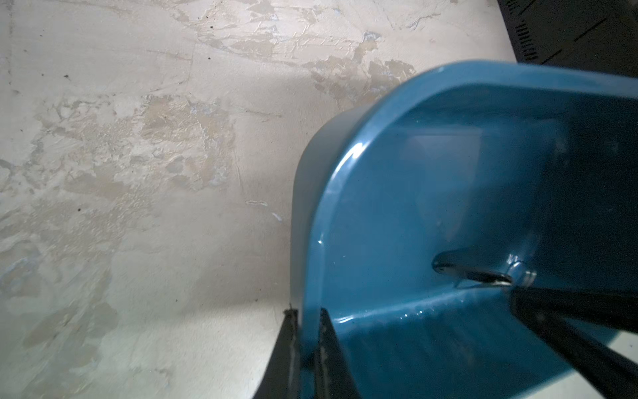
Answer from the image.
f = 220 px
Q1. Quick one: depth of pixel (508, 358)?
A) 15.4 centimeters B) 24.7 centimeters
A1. A)

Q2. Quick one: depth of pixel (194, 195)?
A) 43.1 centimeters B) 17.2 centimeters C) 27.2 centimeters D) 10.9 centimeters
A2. B)

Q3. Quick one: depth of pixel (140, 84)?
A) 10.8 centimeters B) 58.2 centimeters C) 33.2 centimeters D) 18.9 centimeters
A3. D)

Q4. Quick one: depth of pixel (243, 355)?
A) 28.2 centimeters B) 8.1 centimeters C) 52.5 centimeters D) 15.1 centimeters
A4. D)

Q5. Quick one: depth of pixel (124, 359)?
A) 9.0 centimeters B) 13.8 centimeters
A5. B)

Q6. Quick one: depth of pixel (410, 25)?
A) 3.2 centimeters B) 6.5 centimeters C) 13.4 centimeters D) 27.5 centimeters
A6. D)

